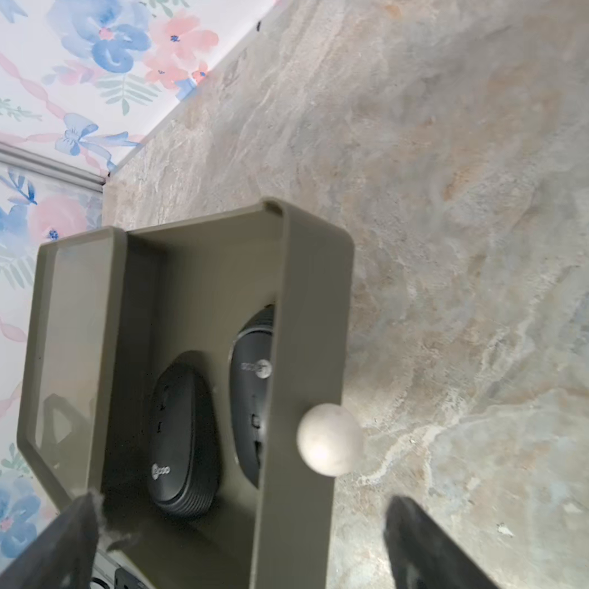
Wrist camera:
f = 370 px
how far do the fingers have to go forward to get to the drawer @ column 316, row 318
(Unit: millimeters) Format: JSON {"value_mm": 94}
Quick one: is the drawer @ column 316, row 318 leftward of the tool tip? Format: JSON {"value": false}
